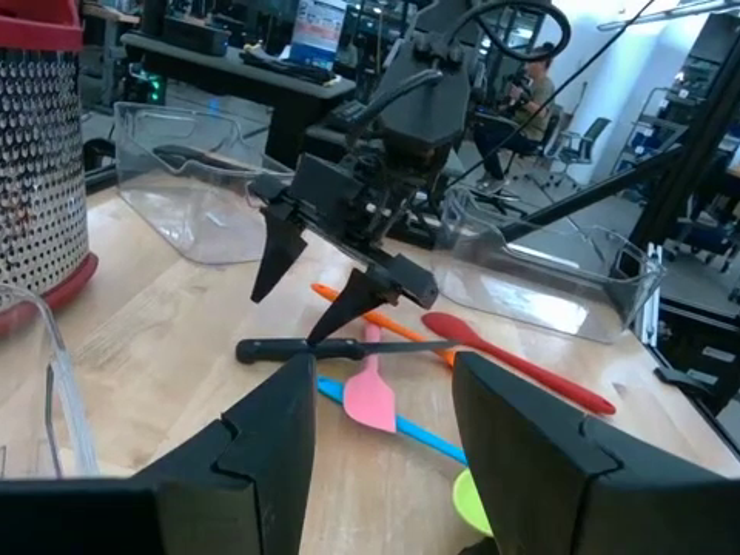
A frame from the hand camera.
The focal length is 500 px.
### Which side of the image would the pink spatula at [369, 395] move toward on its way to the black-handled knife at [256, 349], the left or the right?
left

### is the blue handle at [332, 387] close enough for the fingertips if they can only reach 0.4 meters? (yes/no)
Yes.

